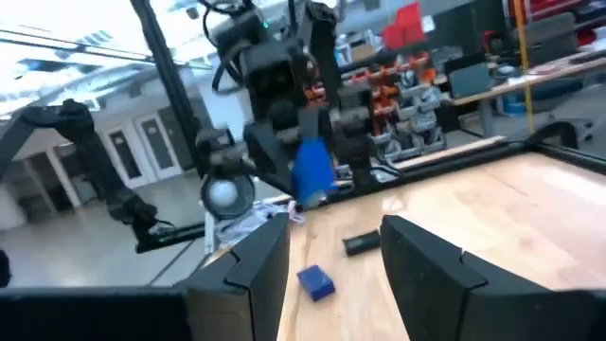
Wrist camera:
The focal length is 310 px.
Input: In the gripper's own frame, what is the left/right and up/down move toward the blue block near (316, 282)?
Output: The gripper should go 0.7 centimeters to the right and 23.6 centimeters down.
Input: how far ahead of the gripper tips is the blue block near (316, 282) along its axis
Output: Around 24.4 centimeters to go.
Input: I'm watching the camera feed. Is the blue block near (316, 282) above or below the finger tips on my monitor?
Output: The blue block near (316, 282) appears below the finger tips in the picture.
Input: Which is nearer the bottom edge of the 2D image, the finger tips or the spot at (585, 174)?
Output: The finger tips are closer to the bottom edge than the spot at (585, 174).
